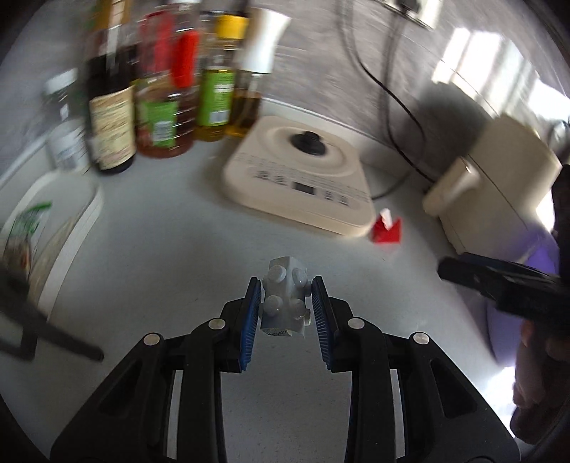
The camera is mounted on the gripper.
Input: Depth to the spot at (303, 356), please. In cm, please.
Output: 14.3cm.
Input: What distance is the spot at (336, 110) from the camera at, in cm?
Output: 34.5cm.
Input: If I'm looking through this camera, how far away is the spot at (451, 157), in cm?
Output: 35.6cm.
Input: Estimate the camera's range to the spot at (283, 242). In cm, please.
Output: 21.3cm.
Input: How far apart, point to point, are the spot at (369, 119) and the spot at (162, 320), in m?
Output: 0.416m.
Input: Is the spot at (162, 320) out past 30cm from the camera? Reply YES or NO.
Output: NO.
